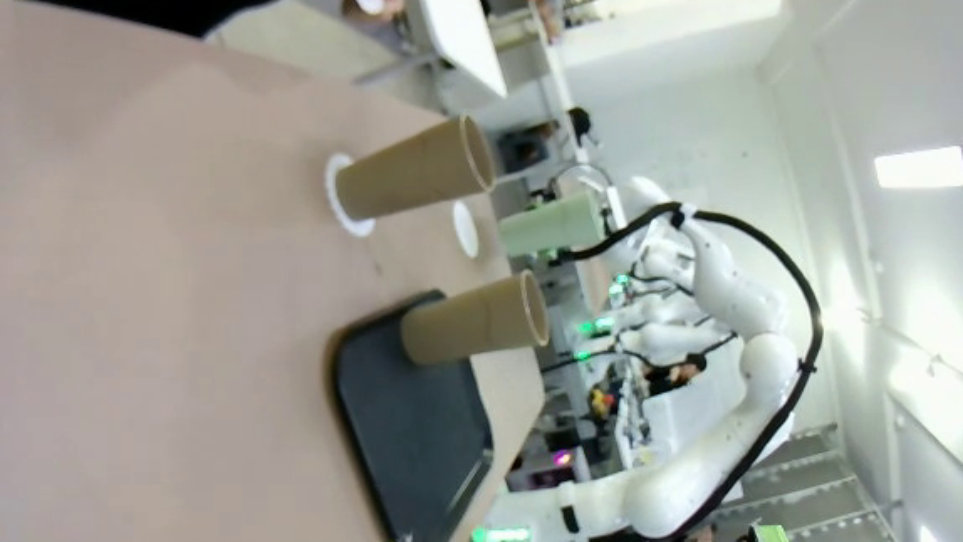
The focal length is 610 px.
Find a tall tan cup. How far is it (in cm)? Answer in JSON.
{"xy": [445, 163], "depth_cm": 59.0}
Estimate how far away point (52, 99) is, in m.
0.281
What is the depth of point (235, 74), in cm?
48.7
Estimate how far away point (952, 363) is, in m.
2.761
